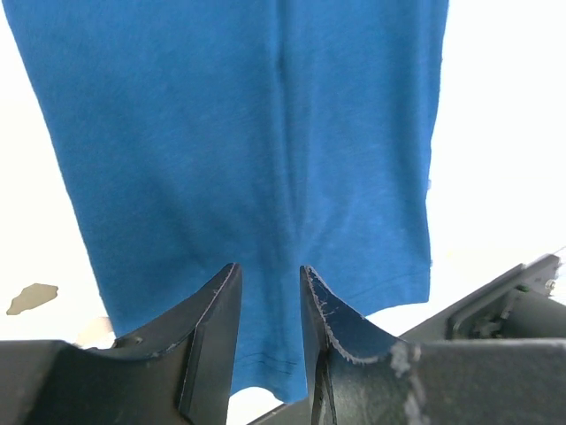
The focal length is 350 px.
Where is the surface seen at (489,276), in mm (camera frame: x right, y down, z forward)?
(207, 63, 352)

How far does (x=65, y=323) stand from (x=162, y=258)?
4.9 centimetres

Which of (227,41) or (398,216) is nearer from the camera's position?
(227,41)

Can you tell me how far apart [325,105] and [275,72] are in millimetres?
35

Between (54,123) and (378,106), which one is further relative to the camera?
(378,106)

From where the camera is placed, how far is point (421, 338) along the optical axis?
0.318 meters

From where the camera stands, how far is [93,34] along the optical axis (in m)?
0.119

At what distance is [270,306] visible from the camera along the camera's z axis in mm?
201

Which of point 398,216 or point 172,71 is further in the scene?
point 398,216

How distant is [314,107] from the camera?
17.5 centimetres

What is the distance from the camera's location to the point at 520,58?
258mm

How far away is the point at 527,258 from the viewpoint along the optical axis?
387 mm

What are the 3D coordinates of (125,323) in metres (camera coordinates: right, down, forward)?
(-0.077, 0.051, 0.162)

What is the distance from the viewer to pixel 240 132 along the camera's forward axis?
158 millimetres

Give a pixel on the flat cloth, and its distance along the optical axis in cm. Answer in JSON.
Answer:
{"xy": [248, 132], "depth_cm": 16.0}

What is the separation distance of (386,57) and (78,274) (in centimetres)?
18.4

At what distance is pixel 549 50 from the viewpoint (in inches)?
10.79

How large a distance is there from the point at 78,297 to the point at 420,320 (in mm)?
270
